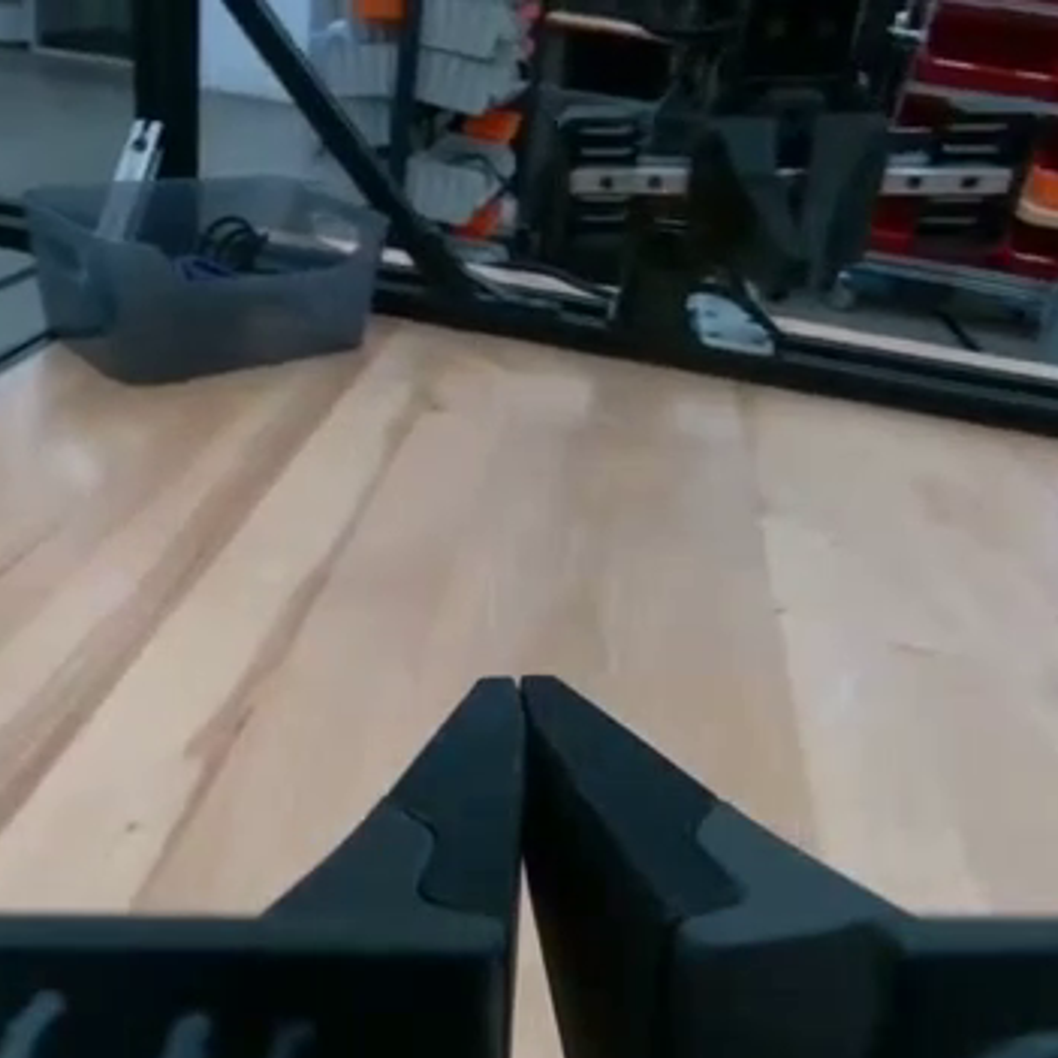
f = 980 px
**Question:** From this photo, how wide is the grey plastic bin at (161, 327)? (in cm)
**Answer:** About 19.9 cm.

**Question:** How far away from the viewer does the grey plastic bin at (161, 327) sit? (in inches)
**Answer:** About 20.9 in.

